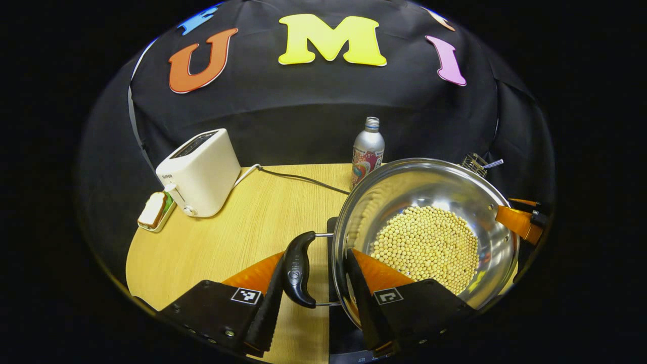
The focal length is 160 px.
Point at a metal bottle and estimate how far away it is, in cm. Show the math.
Position in the image: (368, 151)
Edge pixels: (353, 151), (383, 154)
Span in the image = √((383 − 353)² + (154 − 151)²) = 30 px
Actual span ≈ 5.7 cm
Depth = focal length × actual span / span in the image = 160 × 5.7 / 30 = 30.4 cm
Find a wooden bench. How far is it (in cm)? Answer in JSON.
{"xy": [242, 227], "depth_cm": 27.8}
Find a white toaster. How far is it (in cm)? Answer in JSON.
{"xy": [199, 171], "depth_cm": 23.7}
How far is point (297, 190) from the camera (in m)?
0.372
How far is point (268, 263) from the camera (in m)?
0.109
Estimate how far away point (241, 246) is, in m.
0.241
